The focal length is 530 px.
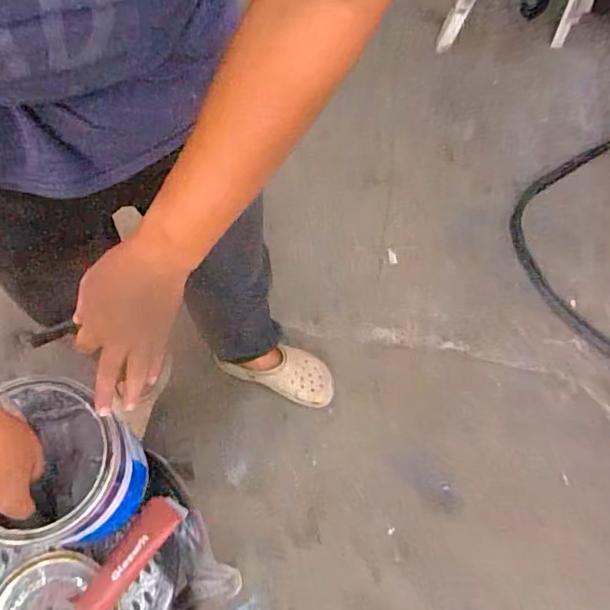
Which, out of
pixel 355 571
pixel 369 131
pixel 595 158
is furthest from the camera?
pixel 595 158

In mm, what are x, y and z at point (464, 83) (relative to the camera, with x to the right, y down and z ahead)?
(515, -721, 1789)

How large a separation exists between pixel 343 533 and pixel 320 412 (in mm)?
271

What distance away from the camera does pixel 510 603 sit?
1169 mm

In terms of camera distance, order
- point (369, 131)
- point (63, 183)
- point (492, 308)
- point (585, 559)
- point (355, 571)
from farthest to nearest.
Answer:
point (369, 131) > point (492, 308) > point (585, 559) > point (355, 571) > point (63, 183)

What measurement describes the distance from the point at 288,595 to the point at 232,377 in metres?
0.482

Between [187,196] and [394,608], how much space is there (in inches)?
40.32

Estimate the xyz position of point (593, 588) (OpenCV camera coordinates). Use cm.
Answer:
(64.0, 63.1, 120.4)

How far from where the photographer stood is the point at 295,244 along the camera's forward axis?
1.455 metres

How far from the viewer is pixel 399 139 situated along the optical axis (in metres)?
1.650

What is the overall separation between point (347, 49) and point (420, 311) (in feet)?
3.675

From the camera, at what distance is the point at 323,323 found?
1.376 meters

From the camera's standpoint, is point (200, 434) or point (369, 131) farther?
point (369, 131)

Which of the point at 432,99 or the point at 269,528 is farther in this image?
the point at 432,99

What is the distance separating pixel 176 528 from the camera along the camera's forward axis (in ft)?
2.222

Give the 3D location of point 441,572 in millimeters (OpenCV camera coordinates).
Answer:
(295, 584, 1159)

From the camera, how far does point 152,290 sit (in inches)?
18.06

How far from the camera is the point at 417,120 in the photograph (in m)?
1.702

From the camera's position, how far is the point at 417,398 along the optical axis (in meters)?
1.328

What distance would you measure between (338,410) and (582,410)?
60.8 centimetres

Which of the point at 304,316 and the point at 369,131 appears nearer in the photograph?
the point at 304,316

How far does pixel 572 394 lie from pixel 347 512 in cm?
64.1

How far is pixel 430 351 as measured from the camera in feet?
4.523
